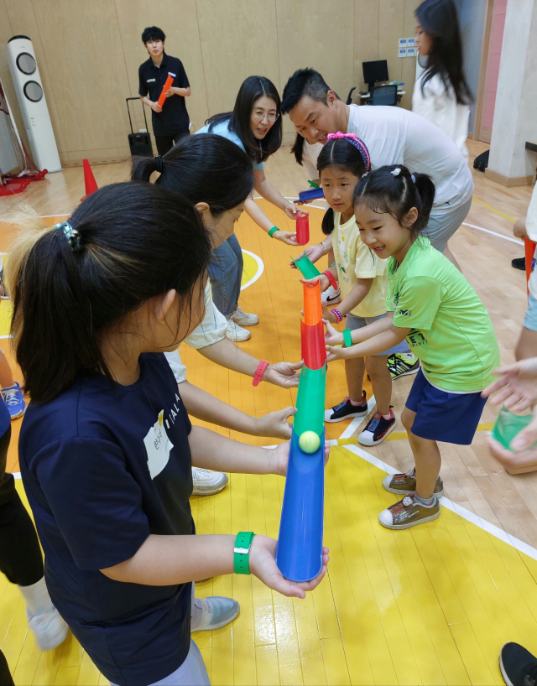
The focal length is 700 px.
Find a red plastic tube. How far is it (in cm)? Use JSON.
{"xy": [313, 345], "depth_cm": 176.4}
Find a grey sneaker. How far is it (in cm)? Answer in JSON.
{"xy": [409, 513], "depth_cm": 216.6}
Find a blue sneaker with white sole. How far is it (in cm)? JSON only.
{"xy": [213, 613], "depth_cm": 191.6}
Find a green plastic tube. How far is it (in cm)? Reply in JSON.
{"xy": [310, 401], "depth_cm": 148.9}
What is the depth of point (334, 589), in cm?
201.3
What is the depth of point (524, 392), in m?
1.564
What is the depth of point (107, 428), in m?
1.204
